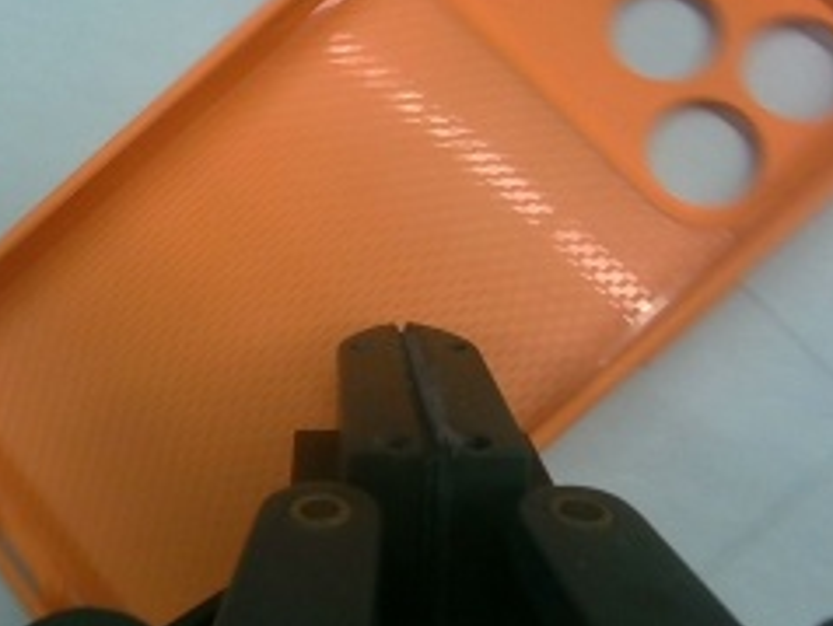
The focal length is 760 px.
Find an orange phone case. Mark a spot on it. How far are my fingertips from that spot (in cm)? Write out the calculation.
Where the fingertips would meet: at (390, 411), depth ≈ 11.2 cm
Orange phone case: at (386, 169), depth ≈ 11.9 cm
Forward = object depth - fingertip depth = 11.9 - 11.2 = 0.7 cm
Right of the fingertips ≈ 0.0 cm
Down from the fingertips ≈ -3.7 cm
Straight-line distance = sqrt(forward^2 + right^2 + down^2) = sqrt(0.7^2 + 0.0^2 + (-3.7)^2) = 3.8 cm
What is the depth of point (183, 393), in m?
0.118
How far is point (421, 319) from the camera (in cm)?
11.6
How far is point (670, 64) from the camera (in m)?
0.117
